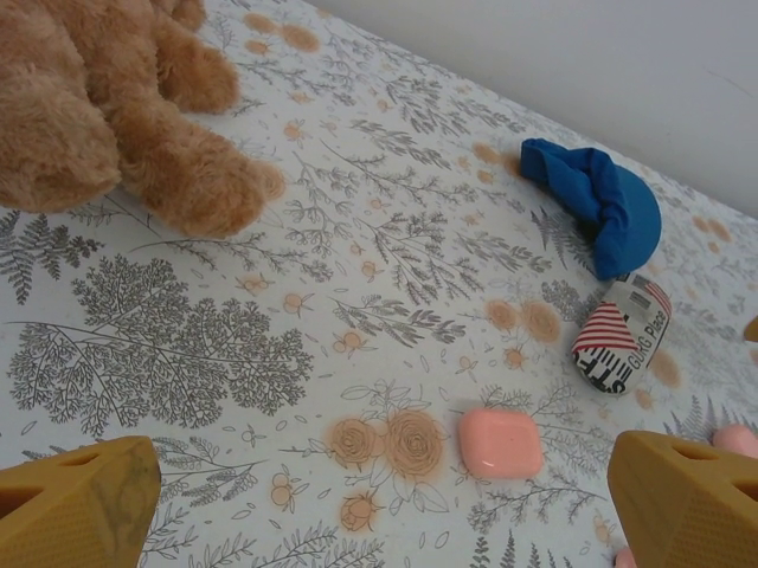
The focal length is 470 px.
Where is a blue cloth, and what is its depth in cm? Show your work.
Position in the image: (609, 200)
Edges: (559, 146), (645, 262)
Span in pixels = √((645 − 559)² + (262 − 146)²) = 144 px
Actual span ≈ 15.8 cm
Distance from the camera = focal length × actual span ÷ span in pixels = 470 × 15.8 ÷ 144 = 51.6 cm
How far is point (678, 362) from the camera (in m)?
0.457
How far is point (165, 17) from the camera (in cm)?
33.3
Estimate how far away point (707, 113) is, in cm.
62.1
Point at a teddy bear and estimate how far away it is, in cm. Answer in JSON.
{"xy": [101, 76], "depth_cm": 26.6}
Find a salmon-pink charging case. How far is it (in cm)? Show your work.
Position in the image: (501, 446)
Edges: (500, 411), (500, 477)
Span in pixels = 477 − 411 = 66 px
Actual span ≈ 4.2 cm
Distance from the camera = focal length × actual span ÷ span in pixels = 470 × 4.2 ÷ 66 = 29.9 cm
